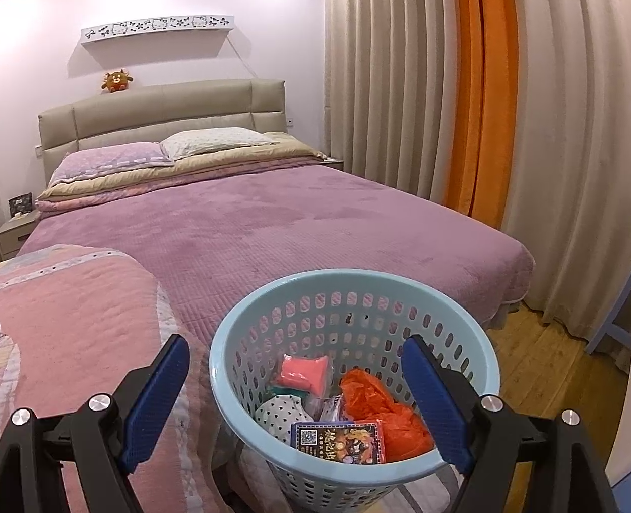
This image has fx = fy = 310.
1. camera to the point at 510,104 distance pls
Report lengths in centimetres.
Somewhere near 127.9 cm.
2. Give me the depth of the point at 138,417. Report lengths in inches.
The depth is 2.5 in.
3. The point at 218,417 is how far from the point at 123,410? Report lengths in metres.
Roughly 0.211 m in a straight line.
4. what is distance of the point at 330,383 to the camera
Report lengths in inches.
13.9 in or so.
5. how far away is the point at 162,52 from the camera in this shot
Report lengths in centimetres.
The depth is 172.1 cm.
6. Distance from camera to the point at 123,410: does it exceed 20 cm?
No.
